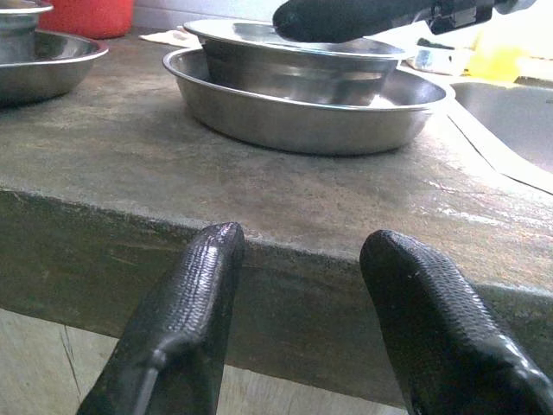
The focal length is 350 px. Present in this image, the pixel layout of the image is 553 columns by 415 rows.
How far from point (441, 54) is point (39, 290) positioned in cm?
53.7

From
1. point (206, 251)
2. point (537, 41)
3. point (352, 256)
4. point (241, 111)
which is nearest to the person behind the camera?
point (206, 251)

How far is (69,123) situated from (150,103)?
59 millimetres

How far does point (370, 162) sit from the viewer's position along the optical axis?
7.39 inches

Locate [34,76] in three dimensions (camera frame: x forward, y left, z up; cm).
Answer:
(19.5, 13.6, 7.3)

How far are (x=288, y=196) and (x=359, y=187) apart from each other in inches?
1.45

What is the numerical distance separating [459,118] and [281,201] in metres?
0.220

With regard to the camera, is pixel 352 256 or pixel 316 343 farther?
pixel 316 343

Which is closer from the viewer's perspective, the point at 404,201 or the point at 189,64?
the point at 404,201

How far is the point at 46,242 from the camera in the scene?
13.9cm

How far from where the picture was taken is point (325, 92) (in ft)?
0.641

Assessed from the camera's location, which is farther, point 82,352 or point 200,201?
point 82,352

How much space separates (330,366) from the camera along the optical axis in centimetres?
14.2

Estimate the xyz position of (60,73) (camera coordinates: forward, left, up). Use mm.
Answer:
(208, 131, 80)

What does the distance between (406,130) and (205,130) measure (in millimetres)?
113

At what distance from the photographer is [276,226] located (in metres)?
0.125

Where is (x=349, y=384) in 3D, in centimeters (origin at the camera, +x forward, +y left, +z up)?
(14.6, -3.0, -7.4)

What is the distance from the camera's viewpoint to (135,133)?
19.0cm

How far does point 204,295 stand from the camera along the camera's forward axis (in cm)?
6.5

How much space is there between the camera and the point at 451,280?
0.222 feet

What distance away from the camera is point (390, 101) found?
0.259 m

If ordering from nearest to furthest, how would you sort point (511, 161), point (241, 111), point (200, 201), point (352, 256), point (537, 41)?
point (352, 256) → point (200, 201) → point (241, 111) → point (511, 161) → point (537, 41)

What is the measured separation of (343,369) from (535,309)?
0.072m
